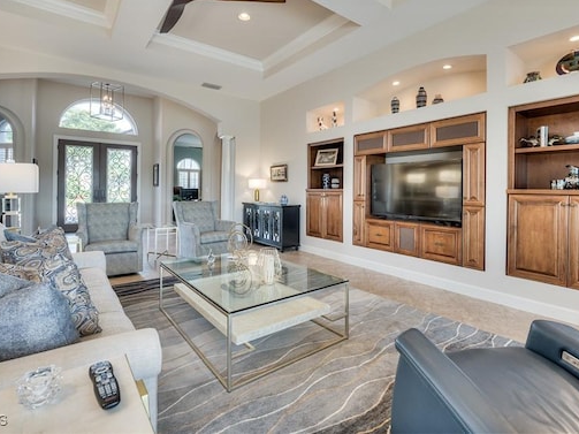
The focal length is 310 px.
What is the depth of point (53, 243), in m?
2.074
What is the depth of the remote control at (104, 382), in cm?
90.9
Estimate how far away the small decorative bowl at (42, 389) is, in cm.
84.9
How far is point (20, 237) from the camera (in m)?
2.066
